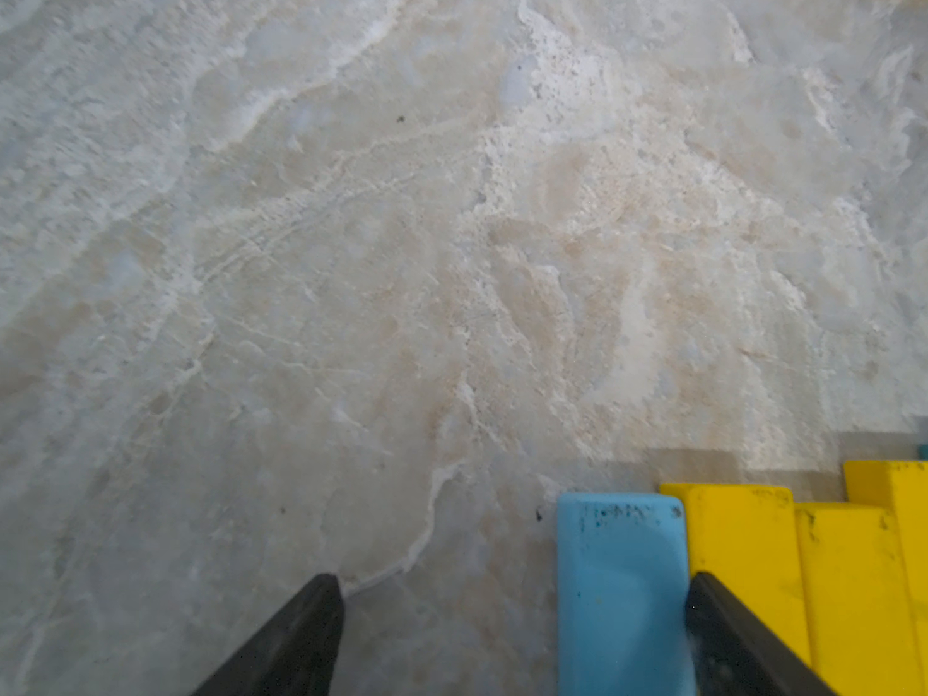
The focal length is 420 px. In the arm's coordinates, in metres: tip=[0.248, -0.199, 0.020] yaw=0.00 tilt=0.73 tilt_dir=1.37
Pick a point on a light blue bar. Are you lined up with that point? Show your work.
Light blue bar: pixel (621, 606)
Where the gripper would land, going straight down: (507, 576)
Error right in the image ≈ 0.025 m
Error up in the image ≈ -0.004 m
Image right, in the arm's axes = (cos(yaw), sin(yaw)) = (cos(0.00), sin(0.00)) = (1.000, 0.000)
Image up, in the arm's axes = (-sin(yaw), cos(yaw)) = (0.000, 1.000)
Move = error right × image right + error up × image up = 0.025 × (1.000, 0.000) + (-0.004) × (0.000, 1.000) = (0.025, -0.004) m
Target = tip + move = (0.248, -0.199) + (0.025, -0.004) = (0.273, -0.203) m
Distance to move = √(0.025² + (-0.004)²) = 0.025 m
Lined up (within 0.02 m)? 0.025 ≥ 0.02, so no
